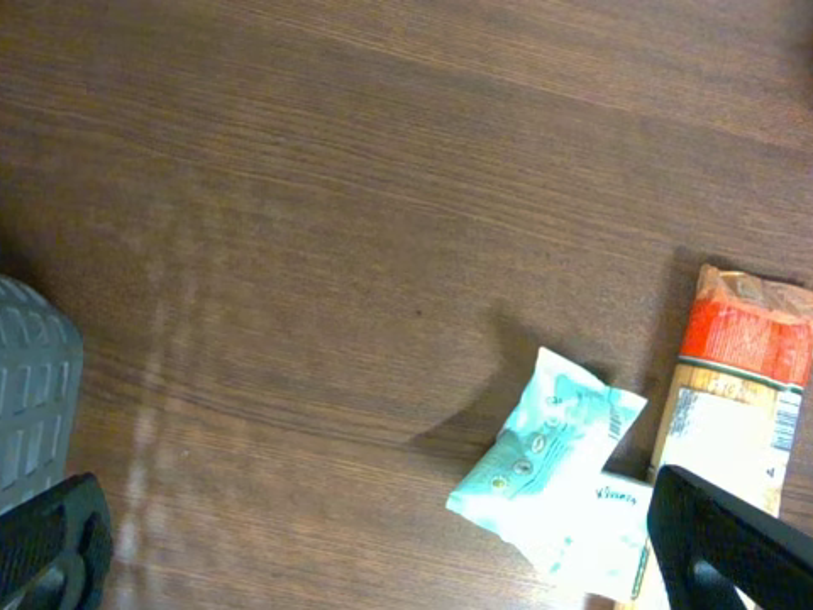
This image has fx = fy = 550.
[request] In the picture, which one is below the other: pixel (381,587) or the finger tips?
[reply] Pixel (381,587).
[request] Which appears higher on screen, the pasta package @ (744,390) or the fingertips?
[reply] The pasta package @ (744,390).
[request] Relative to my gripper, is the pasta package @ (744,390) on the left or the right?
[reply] right
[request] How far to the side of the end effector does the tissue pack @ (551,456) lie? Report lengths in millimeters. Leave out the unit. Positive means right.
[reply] 104
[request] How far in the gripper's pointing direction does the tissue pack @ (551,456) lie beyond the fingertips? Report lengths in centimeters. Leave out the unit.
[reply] 19
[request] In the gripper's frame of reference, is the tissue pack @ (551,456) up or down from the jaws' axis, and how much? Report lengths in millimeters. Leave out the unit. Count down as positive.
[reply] 160
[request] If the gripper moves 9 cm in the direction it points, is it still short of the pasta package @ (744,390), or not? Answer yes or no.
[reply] Yes.
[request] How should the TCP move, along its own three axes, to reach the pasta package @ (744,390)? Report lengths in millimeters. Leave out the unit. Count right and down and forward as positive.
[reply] (233, 131, 222)
